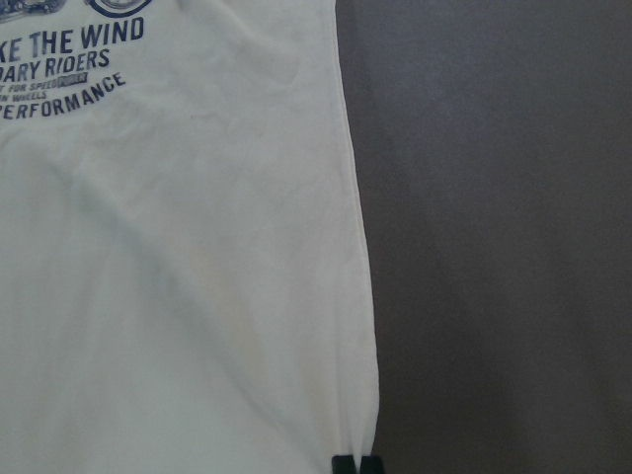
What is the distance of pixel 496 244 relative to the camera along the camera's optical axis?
218 mm

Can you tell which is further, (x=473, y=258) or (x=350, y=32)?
(x=350, y=32)

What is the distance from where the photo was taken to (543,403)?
197 mm

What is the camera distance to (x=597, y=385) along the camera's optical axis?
197 millimetres

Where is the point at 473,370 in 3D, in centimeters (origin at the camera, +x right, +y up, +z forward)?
(7.0, -6.0, 20.3)

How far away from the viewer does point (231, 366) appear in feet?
0.694

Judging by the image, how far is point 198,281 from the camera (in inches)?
8.84

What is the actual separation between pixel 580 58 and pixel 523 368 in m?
0.163

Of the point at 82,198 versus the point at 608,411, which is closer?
the point at 608,411

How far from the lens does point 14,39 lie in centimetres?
28.1

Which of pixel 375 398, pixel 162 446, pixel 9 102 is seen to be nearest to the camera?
pixel 375 398

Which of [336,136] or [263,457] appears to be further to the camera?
[336,136]

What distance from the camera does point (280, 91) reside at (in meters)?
0.253

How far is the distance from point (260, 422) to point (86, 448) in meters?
0.081

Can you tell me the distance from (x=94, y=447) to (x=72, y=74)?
206 millimetres

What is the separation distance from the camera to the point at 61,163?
9.83 inches

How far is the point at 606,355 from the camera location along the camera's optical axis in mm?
199

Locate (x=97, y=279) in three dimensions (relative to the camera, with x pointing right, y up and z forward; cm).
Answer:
(-11.1, -2.2, 23.0)

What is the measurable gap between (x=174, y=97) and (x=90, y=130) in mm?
51

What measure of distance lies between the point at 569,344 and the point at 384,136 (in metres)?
0.131

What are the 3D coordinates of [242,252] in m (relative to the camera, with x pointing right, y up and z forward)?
(-0.037, -0.008, 0.229)

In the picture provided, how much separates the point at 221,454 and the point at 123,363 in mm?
64

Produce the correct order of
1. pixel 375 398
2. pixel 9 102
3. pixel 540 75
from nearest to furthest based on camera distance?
1. pixel 375 398
2. pixel 540 75
3. pixel 9 102
